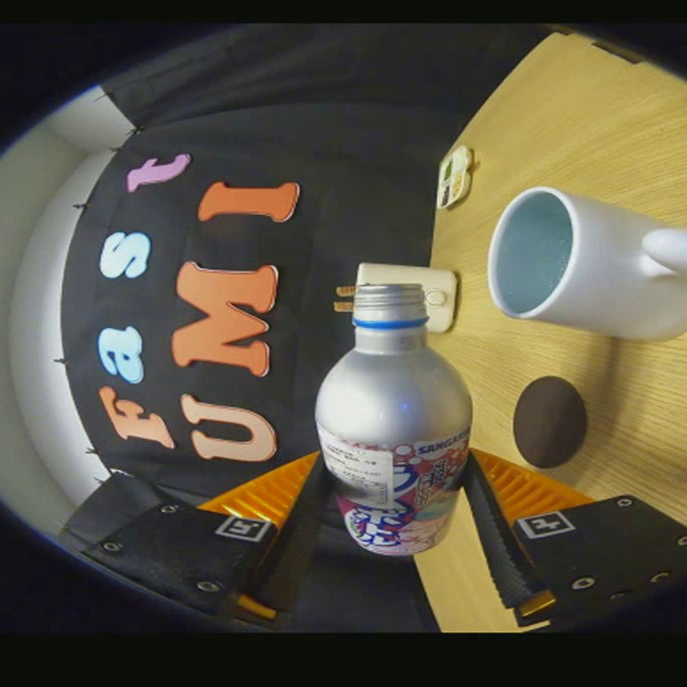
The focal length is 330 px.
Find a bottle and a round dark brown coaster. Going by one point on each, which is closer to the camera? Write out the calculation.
Bottle: at (392, 401), depth: about 10.4 cm
Round dark brown coaster: at (552, 406), depth: about 24.4 cm
Compare the depths: 10.4 < 24.4
Closer to the camera: bottle
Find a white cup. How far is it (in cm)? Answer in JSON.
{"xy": [596, 270], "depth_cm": 9.7}
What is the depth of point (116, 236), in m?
0.69
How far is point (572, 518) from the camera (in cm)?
6.8
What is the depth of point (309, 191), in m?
0.72
